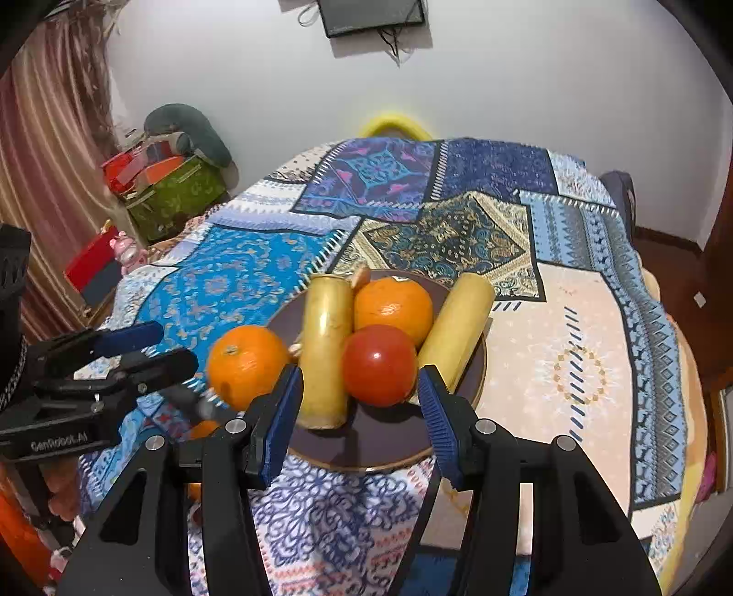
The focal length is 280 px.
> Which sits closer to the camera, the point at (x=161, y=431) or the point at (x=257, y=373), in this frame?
The point at (x=257, y=373).
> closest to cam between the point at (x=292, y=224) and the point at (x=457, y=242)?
The point at (x=457, y=242).
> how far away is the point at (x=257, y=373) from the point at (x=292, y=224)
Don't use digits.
Twenty-nine centimetres.
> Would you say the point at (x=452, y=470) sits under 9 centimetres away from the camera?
Yep.
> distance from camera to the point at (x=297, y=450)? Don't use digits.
Seventeen centimetres.
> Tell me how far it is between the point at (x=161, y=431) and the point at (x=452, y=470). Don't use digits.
Twenty-eight centimetres.
